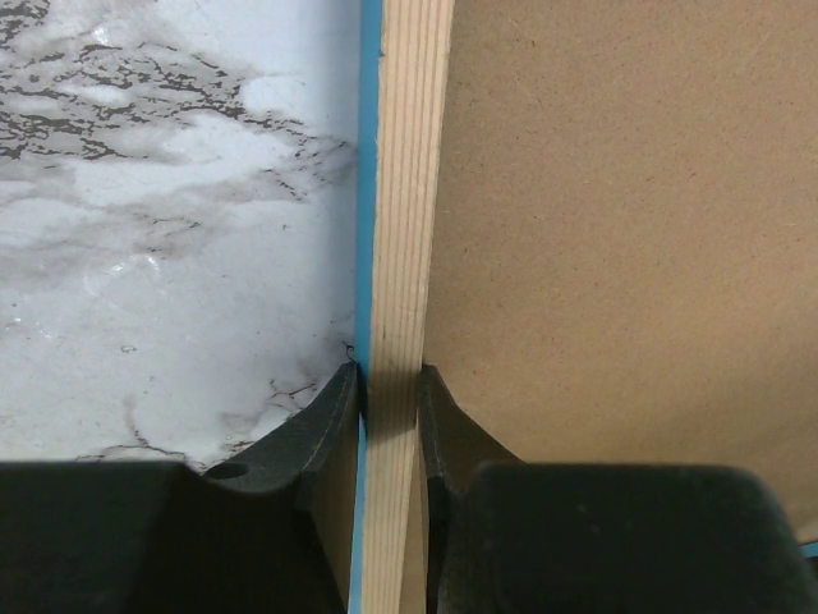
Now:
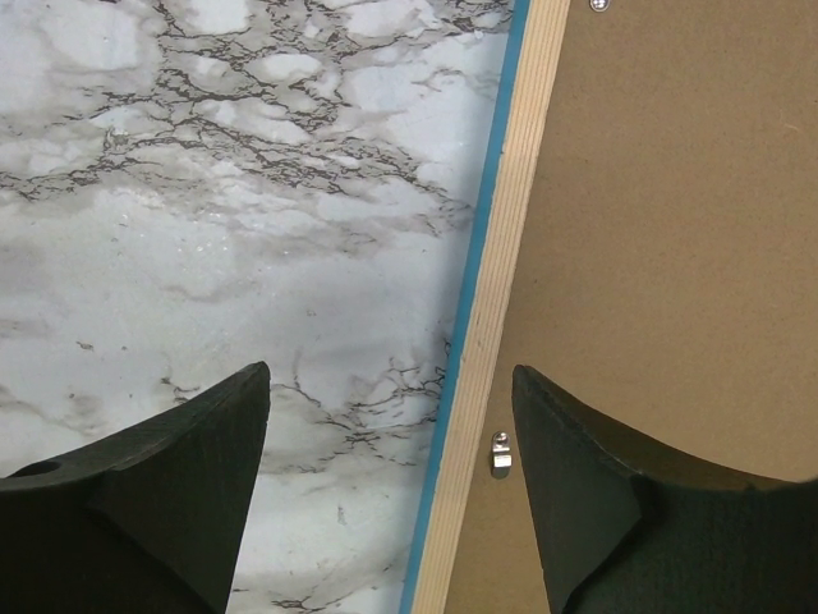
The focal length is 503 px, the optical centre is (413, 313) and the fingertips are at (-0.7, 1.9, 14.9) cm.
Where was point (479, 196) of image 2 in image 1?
[360, 125]
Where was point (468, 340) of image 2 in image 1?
[375, 343]
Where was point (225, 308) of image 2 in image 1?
out of view
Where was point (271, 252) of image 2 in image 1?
[22, 274]
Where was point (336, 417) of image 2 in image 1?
[215, 462]
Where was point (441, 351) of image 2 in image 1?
[342, 358]
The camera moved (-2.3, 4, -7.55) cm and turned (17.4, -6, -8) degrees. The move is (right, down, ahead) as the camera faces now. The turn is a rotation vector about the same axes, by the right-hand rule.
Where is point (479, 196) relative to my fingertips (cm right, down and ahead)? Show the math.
In image 1: (360, 125)
Lens distortion: small
With the camera's turn undone = (360, 125) rotated by (-17.4, 6, 8) degrees = (429, 284)
Disparity in y = 284 - 196 = 88 px
Pixels from centre = 284 - 313 = -29 px
Depth = (focal length × move down - pixels from centre × move ahead) / disparity = (503 × 4 - (-29) × (-7.55)) / 88 = (2012 - 218.95) / 88 = 1793.05 / 88 = 20.4 cm
Right of the camera = (x - centre x) × depth / focal length = (479 - 413) × 20.4 / 503 = 2.7 cm
Down from the camera = (y - centre y) × depth / focal length = (196 - 313) × 20.4 / 503 = -4.7 cm
Offset = (right, down, depth) - fingertips = (2.7, -4.7, 20.4) - (-0.7, 1.9, 14.9) = (3.4, -6.6, 5.5) cm
Between the fingers? no
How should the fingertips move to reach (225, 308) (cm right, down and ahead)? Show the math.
In image 1: out of view, so can't triangulate
Estimated depth ≈ 20.2 cm
Right of the camera = (x - centre x) × depth / focal length = (225 - 413) × 20.2 / 503 = -7.5 cm
Down from the camera = (y - centre y) × depth / focal length = (308 - 313) × 20.2 / 503 = -0.2 cm
Offset = (right, down, depth) - fingertips = (-7.5, -0.2, 20.2) - (-0.7, 1.9, 14.9) = (-6.8, -2.1, 5.3) cm
Between the fingers? no
